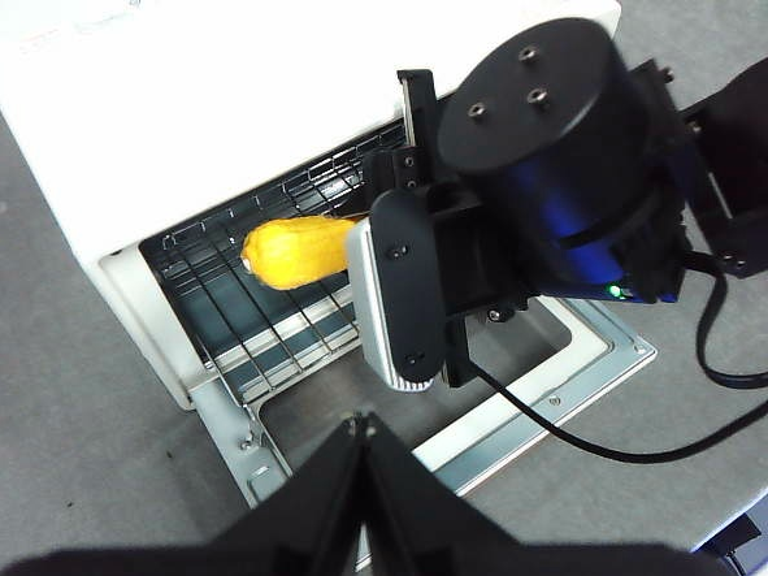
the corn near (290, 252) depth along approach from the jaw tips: 6.1 inches
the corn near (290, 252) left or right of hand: left
